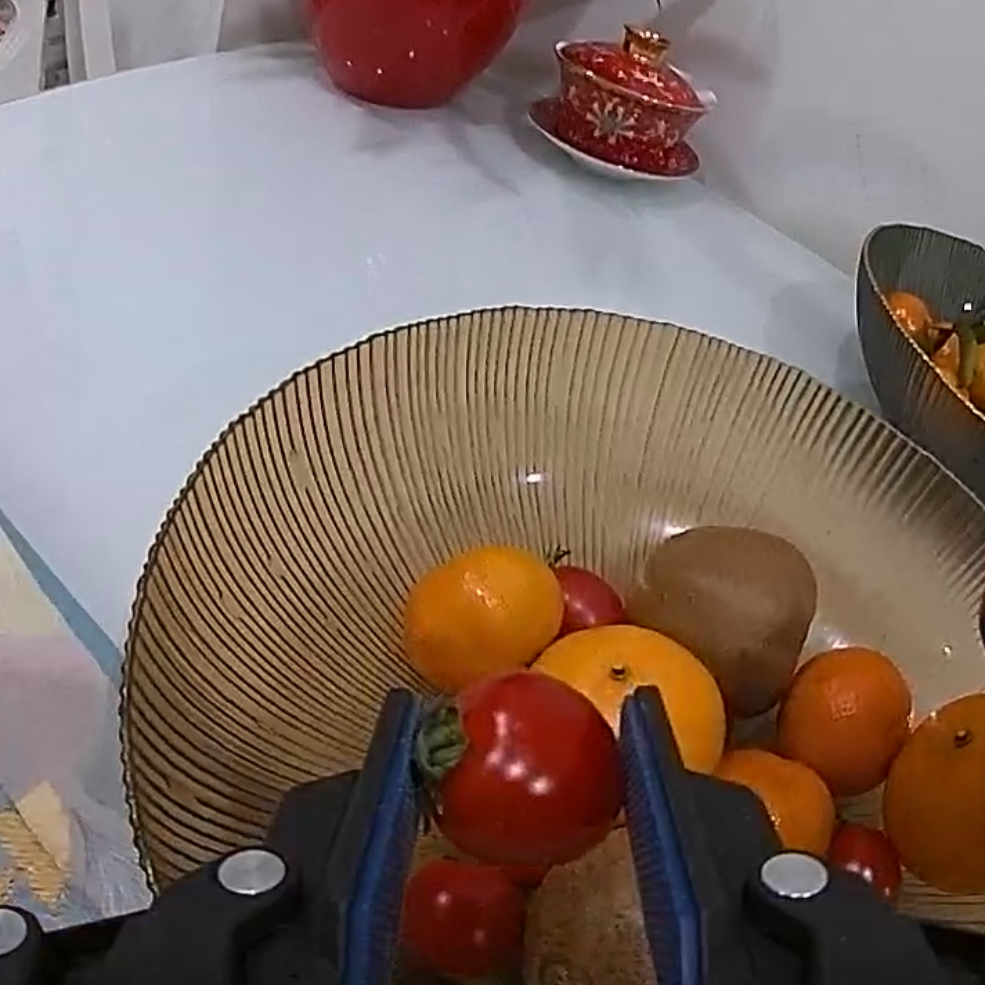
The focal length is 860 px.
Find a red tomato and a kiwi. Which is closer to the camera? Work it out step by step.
Red tomato: pixel (520, 764), depth ≈ 10.6 cm
Kiwi: pixel (736, 595), depth ≈ 23.7 cm
Comparison: 10.6 < 23.7
Closer to the camera: red tomato
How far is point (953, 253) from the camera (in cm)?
46.1
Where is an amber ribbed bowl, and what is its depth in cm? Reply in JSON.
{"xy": [583, 433], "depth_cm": 27.5}
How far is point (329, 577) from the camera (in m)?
0.222
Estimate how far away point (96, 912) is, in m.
0.159
